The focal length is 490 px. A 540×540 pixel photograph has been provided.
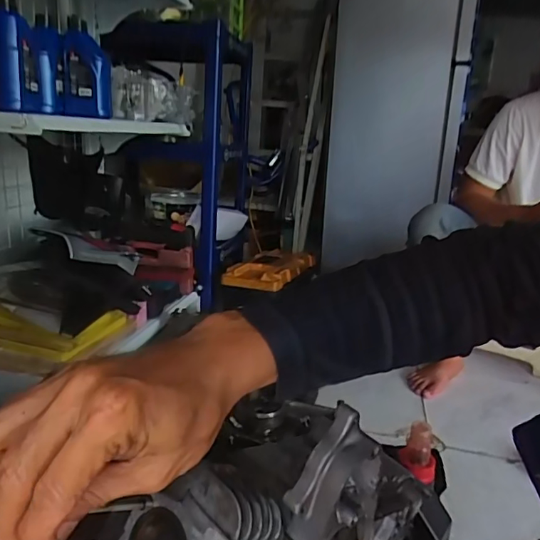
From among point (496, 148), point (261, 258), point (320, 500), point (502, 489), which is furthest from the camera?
point (261, 258)

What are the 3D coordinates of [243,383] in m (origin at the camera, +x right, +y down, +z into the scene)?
(-0.015, 0.065, 0.280)

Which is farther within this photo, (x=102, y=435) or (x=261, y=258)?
(x=261, y=258)

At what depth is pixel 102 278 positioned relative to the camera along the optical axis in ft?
3.60

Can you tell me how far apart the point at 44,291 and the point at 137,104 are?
1.801 feet

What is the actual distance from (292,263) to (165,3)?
942 mm

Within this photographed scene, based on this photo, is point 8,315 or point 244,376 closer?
point 244,376

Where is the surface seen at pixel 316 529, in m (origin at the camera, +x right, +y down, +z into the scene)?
(0.032, 0.181, 0.342)

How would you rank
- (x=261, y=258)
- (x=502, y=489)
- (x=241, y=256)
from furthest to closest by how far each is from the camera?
(x=241, y=256), (x=261, y=258), (x=502, y=489)

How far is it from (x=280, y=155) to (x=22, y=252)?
3.887 ft

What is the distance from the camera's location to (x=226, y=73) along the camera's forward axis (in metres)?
2.05

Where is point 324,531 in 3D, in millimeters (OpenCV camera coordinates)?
(38, 180, 338)

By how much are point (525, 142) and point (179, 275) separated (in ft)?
3.28

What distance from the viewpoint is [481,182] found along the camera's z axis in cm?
135.4

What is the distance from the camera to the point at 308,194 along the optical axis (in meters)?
2.10

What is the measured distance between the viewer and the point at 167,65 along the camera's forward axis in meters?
1.95

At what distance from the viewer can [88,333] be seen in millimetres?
1080

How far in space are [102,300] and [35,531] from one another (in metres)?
0.92

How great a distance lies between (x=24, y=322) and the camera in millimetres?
1049

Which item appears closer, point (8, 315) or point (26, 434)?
point (26, 434)

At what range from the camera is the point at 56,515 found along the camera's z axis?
0.22m

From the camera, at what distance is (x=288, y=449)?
1.468 feet

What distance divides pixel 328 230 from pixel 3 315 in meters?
1.56
